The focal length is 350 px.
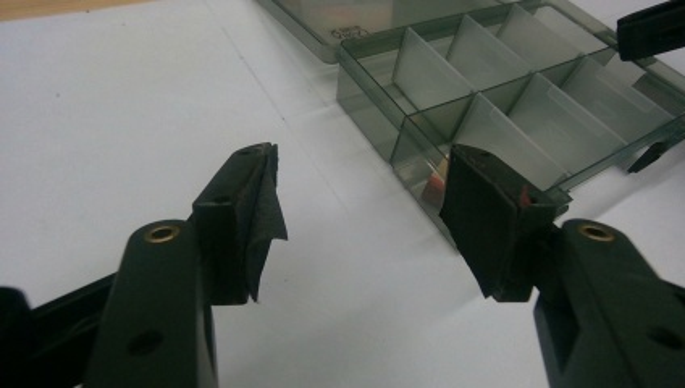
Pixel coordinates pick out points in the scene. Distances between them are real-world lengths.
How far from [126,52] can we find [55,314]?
223mm

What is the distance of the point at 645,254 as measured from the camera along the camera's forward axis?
19.4 centimetres

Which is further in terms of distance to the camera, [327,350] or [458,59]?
[458,59]

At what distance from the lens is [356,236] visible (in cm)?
17.7

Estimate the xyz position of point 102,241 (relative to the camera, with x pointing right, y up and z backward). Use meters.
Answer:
(-0.109, -0.021, -0.158)

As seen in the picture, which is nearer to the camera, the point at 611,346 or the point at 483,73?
the point at 611,346

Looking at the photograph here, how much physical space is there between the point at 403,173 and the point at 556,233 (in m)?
0.119

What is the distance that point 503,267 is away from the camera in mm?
83

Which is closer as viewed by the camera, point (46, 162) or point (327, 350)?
point (327, 350)

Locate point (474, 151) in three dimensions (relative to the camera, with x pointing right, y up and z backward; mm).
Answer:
(38, 13, -102)

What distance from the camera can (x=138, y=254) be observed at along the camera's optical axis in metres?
0.068

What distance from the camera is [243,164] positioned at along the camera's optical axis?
94mm

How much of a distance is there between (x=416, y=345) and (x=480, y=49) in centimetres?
18.9

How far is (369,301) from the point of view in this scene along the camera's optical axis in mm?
159

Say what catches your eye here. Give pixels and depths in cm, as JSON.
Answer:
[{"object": "compartment box", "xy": [516, 97], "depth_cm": 21.6}]

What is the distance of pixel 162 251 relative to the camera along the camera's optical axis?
0.069 metres

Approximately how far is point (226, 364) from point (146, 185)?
0.099 m

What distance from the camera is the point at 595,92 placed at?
224 millimetres
